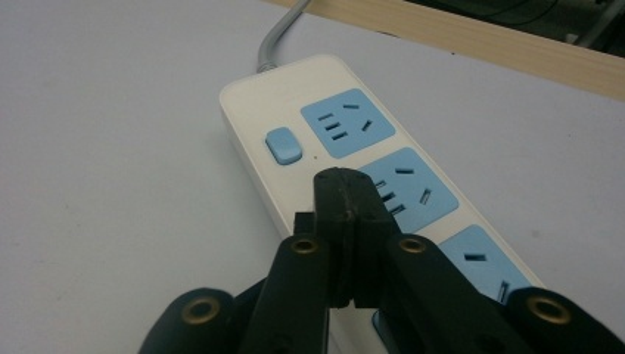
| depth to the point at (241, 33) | 23.4 cm |
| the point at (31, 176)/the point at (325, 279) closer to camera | the point at (325, 279) |
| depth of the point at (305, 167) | 13.4 cm |
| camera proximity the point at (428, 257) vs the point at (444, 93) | the point at (428, 257) |
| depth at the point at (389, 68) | 21.7 cm |
